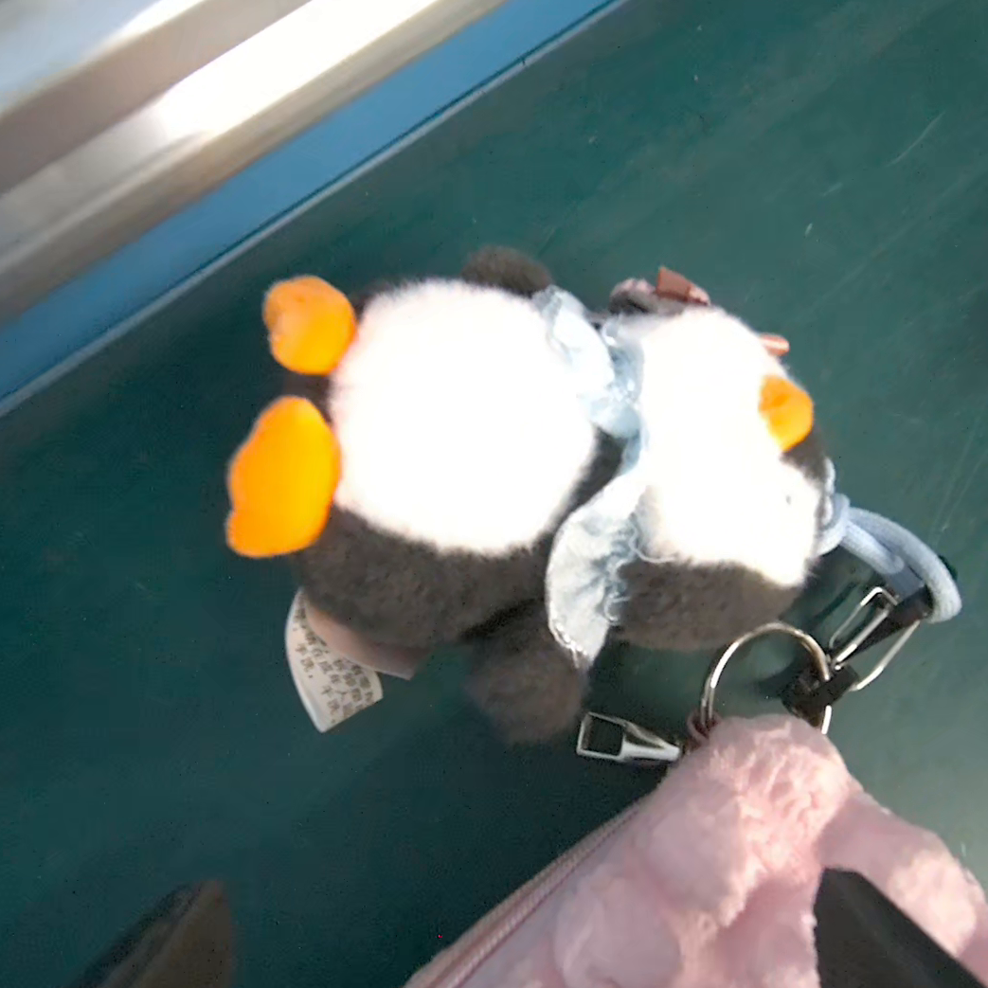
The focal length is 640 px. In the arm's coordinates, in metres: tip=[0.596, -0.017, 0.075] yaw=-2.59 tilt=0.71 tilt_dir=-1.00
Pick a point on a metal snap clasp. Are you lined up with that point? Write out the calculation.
Metal snap clasp: at (876, 631)
Where the gripper would land, going straight down: (528, 807)
Offset right in the picture ≈ 0.085 m
Offset up in the picture ≈ 0.038 m
Picture right, in the arm's axes = (cos(yaw), sin(yaw)) = (cos(-2.59), sin(-2.59)) = (-0.852, -0.524)
Picture up, in the arm's axes = (-sin(yaw), cos(yaw)) = (0.524, -0.852)
Move = offset right · picture right + offset up · picture up = 0.085 · (-0.852, -0.524) + 0.038 · (0.524, -0.852) = (-0.053, -0.077) m
New position = tip + move = (0.596, -0.017) + (-0.053, -0.077) = (0.543, -0.094) m
Distance to move = √((-0.053)² + (-0.077)²) = 0.093 m
Lined up (within 0.02 m)? 0.093 ≥ 0.02, so no
